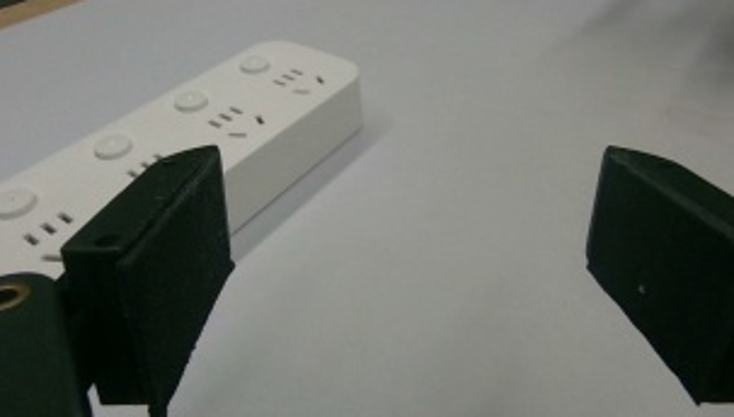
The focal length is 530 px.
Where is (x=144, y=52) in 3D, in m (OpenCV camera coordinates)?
(-0.151, -0.106, 0.356)

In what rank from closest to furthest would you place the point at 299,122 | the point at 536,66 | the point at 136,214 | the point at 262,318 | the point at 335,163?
the point at 136,214 → the point at 262,318 → the point at 299,122 → the point at 335,163 → the point at 536,66

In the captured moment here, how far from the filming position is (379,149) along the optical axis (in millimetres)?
266

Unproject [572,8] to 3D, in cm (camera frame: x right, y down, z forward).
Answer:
(15.7, -15.2, 39.5)

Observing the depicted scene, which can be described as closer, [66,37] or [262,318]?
[262,318]

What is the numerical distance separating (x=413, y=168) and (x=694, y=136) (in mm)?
148

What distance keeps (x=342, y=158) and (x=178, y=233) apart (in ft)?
0.585

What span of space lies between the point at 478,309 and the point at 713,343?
0.115 meters

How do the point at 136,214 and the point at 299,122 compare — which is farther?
the point at 299,122

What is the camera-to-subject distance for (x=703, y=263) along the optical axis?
0.258 ft

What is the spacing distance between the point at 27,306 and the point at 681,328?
0.097 metres

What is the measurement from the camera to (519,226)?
222mm

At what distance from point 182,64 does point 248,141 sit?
0.509ft

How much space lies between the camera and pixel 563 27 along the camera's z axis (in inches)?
14.52

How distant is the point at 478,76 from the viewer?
0.321 meters

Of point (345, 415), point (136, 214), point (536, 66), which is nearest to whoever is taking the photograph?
point (136, 214)

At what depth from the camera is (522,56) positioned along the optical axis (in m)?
0.337

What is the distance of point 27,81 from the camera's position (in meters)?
0.331

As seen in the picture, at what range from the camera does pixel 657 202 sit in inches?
3.47

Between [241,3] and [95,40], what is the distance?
11.2cm

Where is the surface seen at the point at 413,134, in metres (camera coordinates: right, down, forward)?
(0.024, -0.039, 0.275)

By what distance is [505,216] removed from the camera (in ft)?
0.747

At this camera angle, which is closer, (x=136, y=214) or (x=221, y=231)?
(x=136, y=214)
